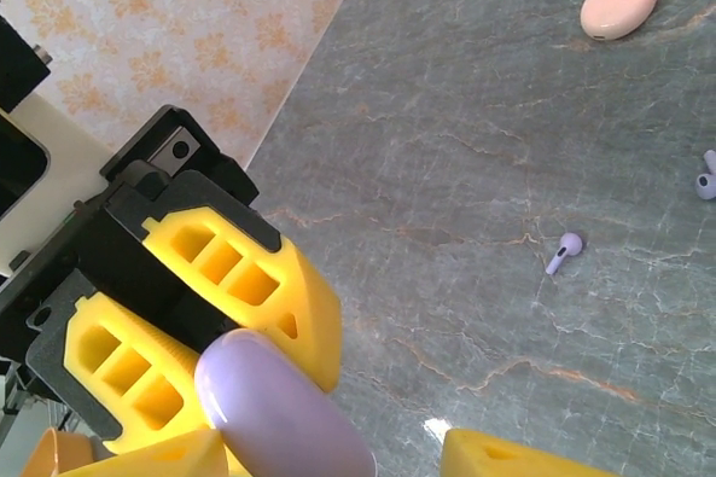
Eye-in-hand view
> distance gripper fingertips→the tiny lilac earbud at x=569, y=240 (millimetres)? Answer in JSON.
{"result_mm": 291}
